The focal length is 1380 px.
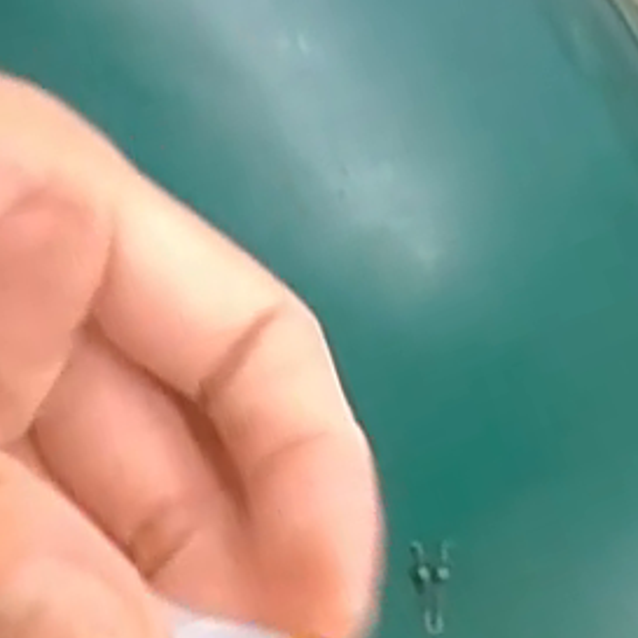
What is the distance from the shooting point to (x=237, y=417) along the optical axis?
0.174 m

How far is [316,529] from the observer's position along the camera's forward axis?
0.537 feet

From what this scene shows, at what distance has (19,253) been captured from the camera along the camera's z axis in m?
0.168

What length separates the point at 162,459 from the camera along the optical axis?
18.4cm

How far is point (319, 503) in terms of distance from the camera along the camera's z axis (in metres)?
0.166

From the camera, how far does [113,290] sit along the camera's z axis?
175 mm

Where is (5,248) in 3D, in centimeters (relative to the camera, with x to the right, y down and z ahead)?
(-3.8, -0.9, 16.8)

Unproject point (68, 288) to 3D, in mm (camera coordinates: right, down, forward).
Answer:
(-31, -4, 172)

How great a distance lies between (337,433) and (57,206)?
0.144 ft

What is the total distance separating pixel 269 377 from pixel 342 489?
1.7cm

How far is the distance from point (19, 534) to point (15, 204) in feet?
0.148

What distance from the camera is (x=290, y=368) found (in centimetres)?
17.4

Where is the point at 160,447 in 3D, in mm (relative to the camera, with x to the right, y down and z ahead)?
(-21, 17, 184)

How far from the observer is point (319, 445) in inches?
6.68

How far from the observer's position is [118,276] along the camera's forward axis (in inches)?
6.85
